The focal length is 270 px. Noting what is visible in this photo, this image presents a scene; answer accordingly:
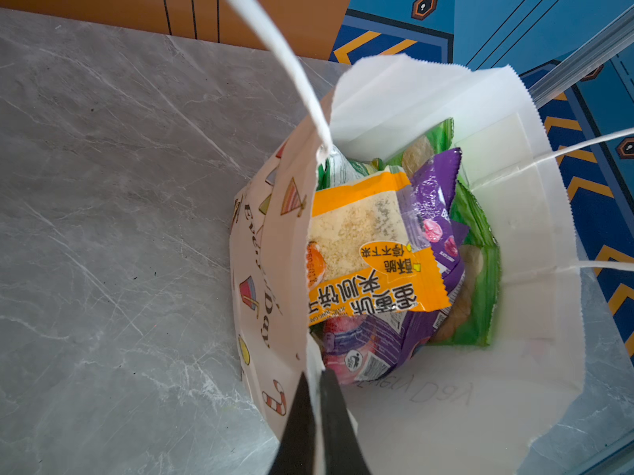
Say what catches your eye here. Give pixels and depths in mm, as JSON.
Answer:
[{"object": "yellow packet", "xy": [368, 246], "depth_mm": 151}, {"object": "green packet", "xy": [479, 246], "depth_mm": 211}, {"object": "purple packet", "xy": [437, 193], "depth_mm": 159}, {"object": "pink packet", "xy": [359, 349], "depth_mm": 159}]

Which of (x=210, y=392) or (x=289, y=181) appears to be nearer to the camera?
(x=289, y=181)

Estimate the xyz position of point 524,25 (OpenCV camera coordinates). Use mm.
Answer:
(416, -397, 523)

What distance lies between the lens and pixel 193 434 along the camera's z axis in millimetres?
286

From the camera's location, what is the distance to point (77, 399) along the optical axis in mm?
266

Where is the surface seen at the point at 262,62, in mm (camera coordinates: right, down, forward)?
(-93, -278, 448)

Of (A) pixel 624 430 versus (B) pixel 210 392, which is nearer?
(B) pixel 210 392

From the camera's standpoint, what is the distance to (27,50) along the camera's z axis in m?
0.34

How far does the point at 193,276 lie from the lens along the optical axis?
32.7 centimetres

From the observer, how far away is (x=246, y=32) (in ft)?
1.46

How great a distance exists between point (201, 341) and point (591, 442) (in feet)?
2.09

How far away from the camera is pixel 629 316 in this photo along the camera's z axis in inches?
22.99

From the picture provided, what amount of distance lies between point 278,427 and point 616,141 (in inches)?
33.81

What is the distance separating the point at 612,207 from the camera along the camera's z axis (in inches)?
23.39

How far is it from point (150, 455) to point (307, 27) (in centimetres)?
59.2

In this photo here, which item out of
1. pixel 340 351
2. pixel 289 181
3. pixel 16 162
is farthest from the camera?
pixel 16 162

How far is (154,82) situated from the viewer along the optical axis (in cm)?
38.0

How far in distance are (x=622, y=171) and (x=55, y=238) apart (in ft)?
3.29
